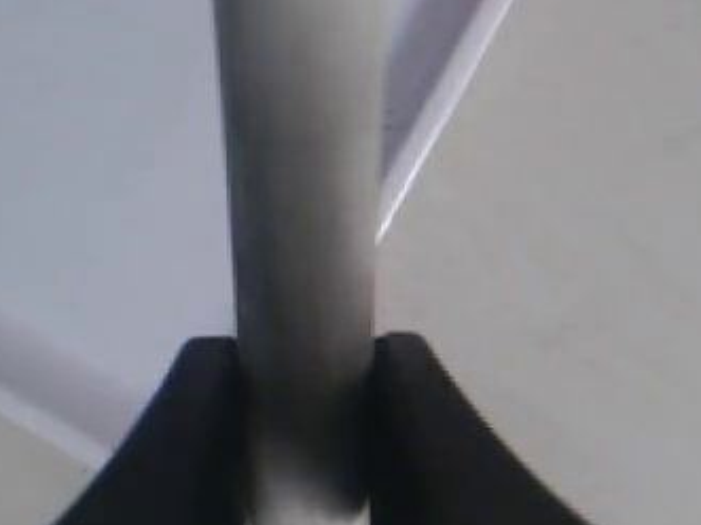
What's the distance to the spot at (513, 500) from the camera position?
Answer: 86 mm
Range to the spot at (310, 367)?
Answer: 105 mm
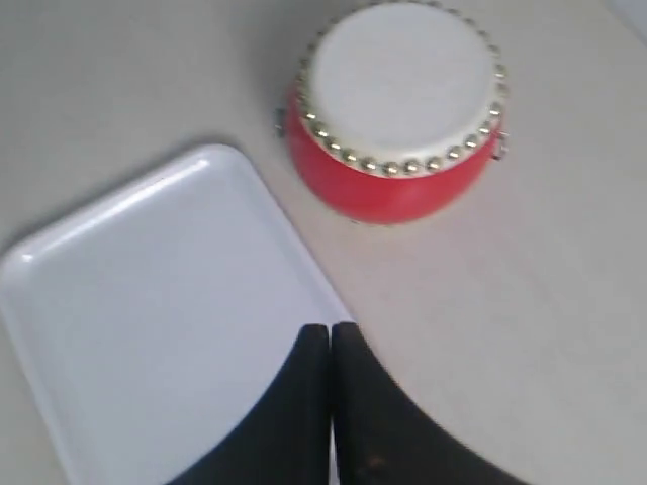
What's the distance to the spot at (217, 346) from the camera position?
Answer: 338 mm
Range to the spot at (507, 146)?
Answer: 383 mm
